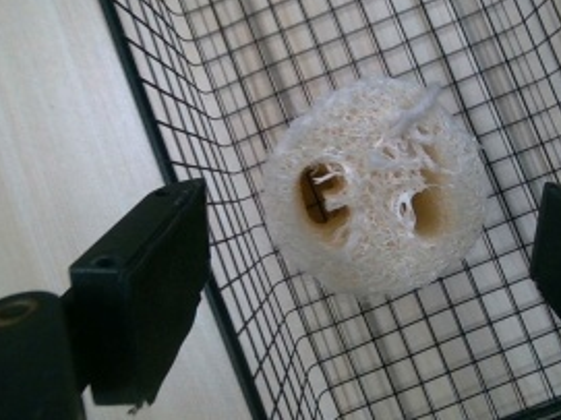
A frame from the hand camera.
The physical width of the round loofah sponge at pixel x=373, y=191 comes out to 2 inches.
